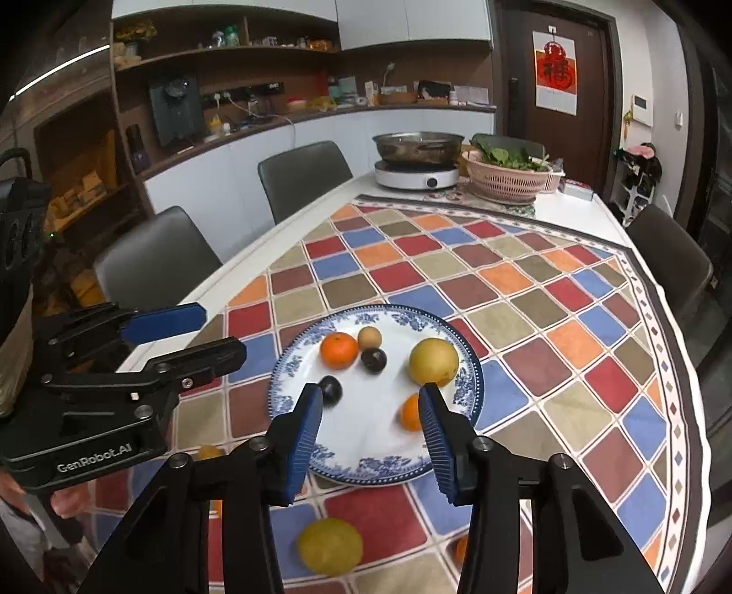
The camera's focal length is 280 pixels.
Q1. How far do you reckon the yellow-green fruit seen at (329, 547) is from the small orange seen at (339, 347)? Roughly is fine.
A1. 8 inches

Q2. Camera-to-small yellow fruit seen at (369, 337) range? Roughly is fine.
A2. 12 inches

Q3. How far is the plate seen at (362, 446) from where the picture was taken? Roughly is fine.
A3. 9 inches

